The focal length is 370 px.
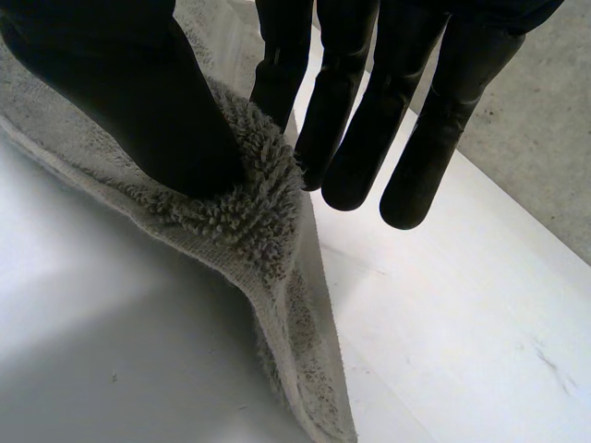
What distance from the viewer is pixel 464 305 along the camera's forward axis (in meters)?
0.27

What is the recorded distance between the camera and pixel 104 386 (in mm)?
122

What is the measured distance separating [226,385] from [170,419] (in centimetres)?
2.4

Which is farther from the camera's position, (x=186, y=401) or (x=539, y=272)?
(x=539, y=272)

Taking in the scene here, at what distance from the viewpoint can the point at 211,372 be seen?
0.14m

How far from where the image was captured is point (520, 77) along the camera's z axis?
1.838 feet

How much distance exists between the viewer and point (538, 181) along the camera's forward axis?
581 mm

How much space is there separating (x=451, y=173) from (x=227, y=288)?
42.6cm

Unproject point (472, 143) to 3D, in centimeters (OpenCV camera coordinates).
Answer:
(31.0, -12.9, 62.2)

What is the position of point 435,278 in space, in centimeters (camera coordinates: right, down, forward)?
(11.0, 4.6, 27.9)

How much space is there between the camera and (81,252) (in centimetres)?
15.0

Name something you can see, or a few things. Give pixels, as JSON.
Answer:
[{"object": "grey towel", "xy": [255, 221]}]

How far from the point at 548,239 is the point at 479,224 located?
213mm

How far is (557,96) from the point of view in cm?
54.1

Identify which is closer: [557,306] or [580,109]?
[557,306]

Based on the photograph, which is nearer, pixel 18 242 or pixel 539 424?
pixel 18 242

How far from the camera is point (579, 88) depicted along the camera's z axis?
524 millimetres

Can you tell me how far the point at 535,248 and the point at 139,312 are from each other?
1.635 ft
